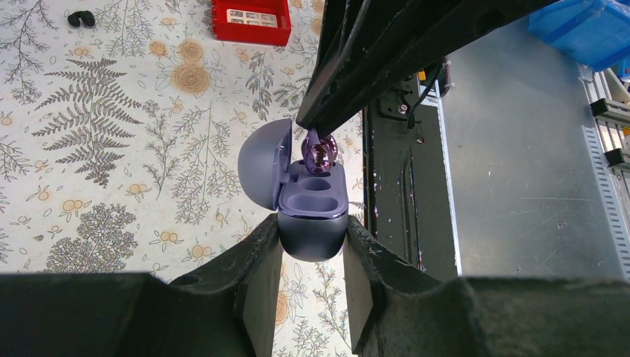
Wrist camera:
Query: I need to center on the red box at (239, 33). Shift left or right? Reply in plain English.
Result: Relative to the end effector, the red box at (239, 33) falls on the left.
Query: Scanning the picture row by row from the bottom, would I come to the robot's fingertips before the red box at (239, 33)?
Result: Yes.
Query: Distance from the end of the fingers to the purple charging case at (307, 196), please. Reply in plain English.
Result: From the fingertips, the distance to the purple charging case at (307, 196) comes to 3 centimetres.
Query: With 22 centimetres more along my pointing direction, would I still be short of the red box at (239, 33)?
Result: Yes
